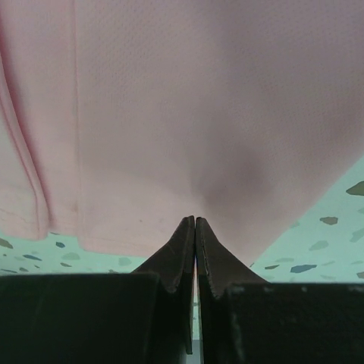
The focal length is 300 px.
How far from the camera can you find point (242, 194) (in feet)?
0.506

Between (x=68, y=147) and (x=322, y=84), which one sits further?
(x=68, y=147)

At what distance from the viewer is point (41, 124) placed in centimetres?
14.0

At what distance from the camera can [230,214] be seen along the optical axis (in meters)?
0.167

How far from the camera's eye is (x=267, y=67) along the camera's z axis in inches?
4.04

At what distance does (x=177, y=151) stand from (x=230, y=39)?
5.6 centimetres

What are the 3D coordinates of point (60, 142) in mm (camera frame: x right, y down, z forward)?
(-58, -19, 147)

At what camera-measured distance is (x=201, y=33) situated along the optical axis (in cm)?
9.7

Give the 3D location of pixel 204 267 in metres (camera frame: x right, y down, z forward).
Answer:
(0.006, 0.024, 0.082)

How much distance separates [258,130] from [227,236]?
3.11 inches

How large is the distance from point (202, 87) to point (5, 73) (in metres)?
0.078

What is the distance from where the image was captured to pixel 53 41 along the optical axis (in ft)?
0.355

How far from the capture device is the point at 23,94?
0.128m

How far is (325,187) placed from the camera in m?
0.144

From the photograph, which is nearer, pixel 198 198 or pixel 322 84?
pixel 322 84

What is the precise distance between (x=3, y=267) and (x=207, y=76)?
293mm

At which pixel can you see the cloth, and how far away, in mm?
[214,91], 113 mm

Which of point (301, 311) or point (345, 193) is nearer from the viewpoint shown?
point (301, 311)
